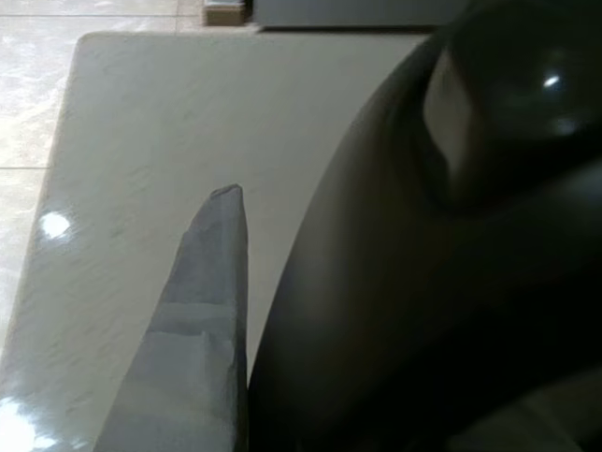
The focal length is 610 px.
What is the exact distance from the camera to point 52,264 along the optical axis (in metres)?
0.351

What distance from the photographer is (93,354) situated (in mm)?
321

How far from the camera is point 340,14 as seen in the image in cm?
175.1

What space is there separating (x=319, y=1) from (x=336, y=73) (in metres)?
1.356

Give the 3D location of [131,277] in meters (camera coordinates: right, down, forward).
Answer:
(-0.100, 0.030, 0.349)

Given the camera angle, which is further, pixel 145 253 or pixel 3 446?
pixel 145 253

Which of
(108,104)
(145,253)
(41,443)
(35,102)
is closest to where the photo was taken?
(41,443)

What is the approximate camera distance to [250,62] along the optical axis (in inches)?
17.98

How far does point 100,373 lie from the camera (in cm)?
31.6

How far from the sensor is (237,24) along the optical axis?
1.803 m

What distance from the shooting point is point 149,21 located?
1805 millimetres

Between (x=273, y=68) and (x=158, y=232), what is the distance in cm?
16.2

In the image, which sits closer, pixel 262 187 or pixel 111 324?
pixel 111 324

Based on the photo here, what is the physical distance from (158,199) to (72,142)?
0.254 ft

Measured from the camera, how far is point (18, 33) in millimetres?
1724

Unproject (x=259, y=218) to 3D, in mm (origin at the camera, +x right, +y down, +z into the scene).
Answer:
(-27, -5, 380)

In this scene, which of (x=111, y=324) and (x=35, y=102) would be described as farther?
(x=35, y=102)

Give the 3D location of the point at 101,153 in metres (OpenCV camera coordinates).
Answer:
(-0.134, -0.049, 0.399)

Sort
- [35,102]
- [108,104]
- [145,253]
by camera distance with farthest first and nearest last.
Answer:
[35,102] > [108,104] > [145,253]

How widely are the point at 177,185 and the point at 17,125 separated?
1312 millimetres

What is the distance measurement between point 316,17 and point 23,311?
1.580m

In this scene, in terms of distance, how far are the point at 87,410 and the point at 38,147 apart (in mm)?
1320

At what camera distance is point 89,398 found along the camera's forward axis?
0.307 m
